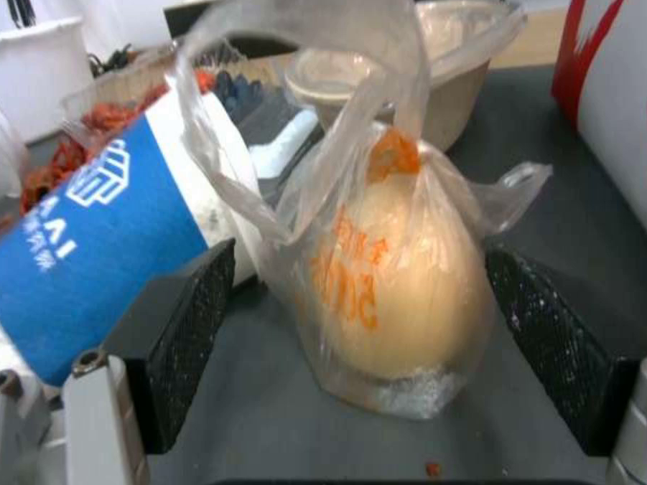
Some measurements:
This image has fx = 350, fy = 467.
Could you figure out which of point (106, 361) and point (175, 462) is farther away?
point (175, 462)
Depth to point (250, 286), please. (in cm) Number only.
22.1
Please report the distance between the lens and point (223, 458). (in cm) Number only.
15.2
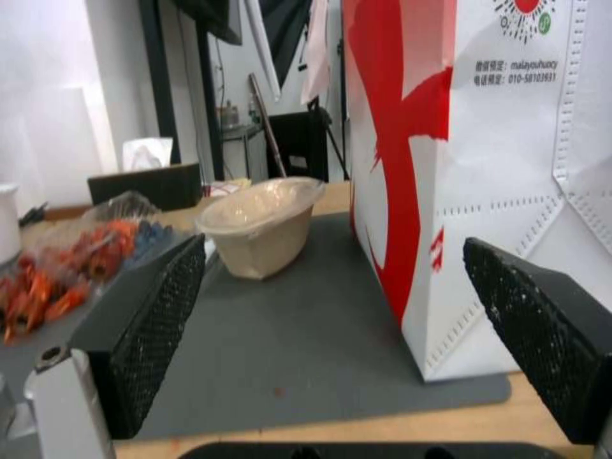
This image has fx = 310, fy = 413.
Could you figure out which of point (85, 173) and point (169, 39) is farther away?
point (169, 39)
Depth to point (513, 271), please. (in cm) Number only.
9.5
Please report the distance between the lens and point (168, 43). (in cm) Number only.
103.8
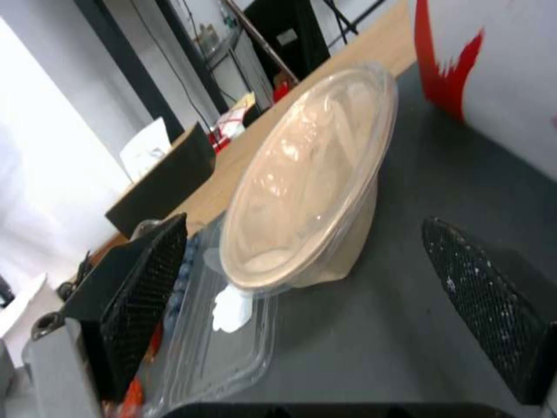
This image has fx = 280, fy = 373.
Could you figure out which of point (98, 68) and point (147, 271) is farther away?
point (98, 68)
Depth to point (75, 343), please. (in cm) Number only.
6.5
Please report the distance between the lens and point (466, 293). (in cm) Number only.
9.5
